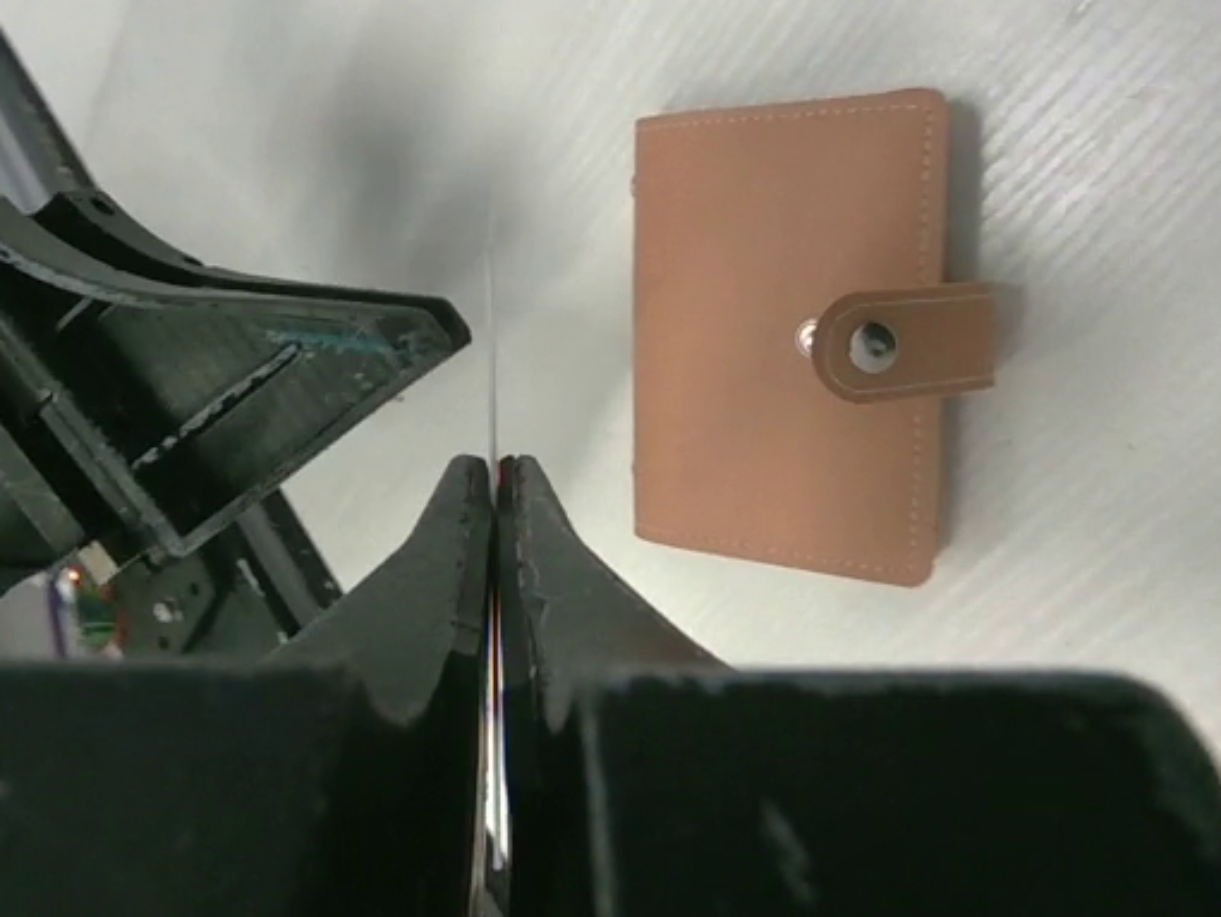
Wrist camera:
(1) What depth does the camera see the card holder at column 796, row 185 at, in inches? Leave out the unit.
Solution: 9.0
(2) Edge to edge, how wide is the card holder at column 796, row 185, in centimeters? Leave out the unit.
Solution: 8.3
